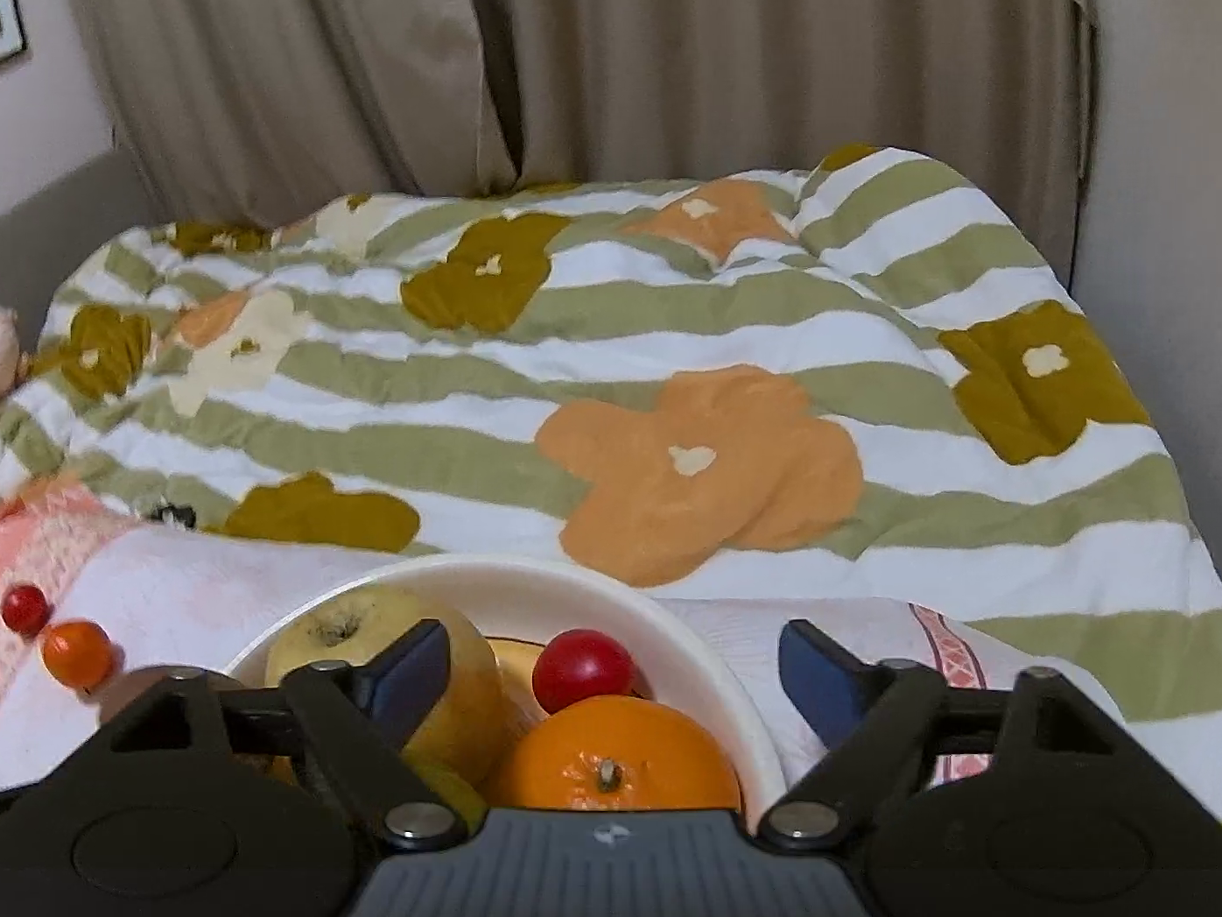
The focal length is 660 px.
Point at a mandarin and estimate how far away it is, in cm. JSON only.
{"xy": [77, 656], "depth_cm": 22.2}
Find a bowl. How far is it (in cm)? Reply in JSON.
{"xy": [714, 665], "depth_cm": 17.6}
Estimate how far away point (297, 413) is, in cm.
72.3
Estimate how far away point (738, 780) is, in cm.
14.9
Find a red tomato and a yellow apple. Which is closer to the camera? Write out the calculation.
Red tomato: at (583, 669), depth ≈ 17.9 cm
Yellow apple: at (355, 638), depth ≈ 15.7 cm
Comparison: 15.7 < 17.9
Answer: yellow apple
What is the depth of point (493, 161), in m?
1.03
